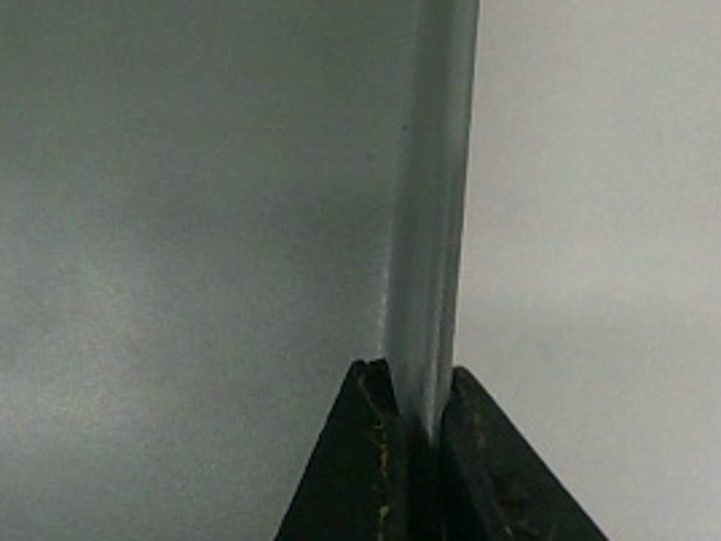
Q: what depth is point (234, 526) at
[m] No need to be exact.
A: 0.11 metres
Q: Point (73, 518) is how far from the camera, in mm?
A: 116 millimetres
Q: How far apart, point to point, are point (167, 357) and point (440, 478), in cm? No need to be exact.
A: 4 centimetres
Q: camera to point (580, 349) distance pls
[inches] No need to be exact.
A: 10 inches
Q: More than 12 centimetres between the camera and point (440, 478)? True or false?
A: false
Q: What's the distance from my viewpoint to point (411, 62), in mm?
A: 116 millimetres
